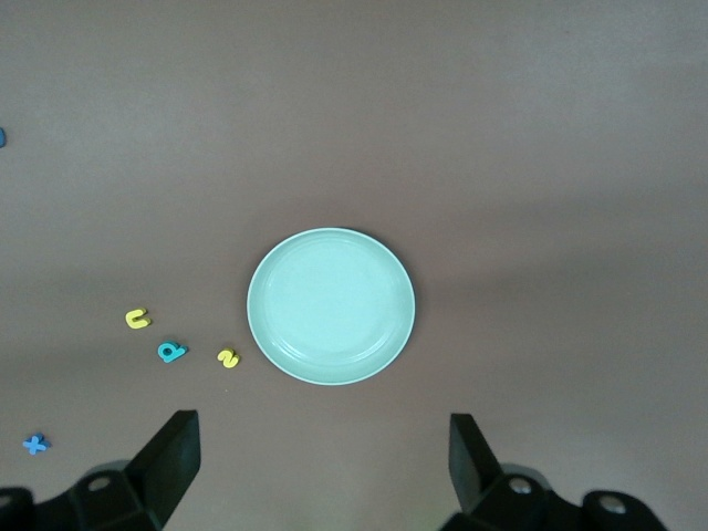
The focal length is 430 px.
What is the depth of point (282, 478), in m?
0.601
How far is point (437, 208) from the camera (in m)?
0.500
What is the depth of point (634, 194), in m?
0.498
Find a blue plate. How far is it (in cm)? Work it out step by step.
Pixel: (330, 303)
Edges: (247, 306), (414, 306)
Size in the image = 414 - 247 = 167 px
Real size ≈ 19.8 cm
Distance = focal length · real size / size in the image = 430 · 19.8 / 167 = 51.0 cm
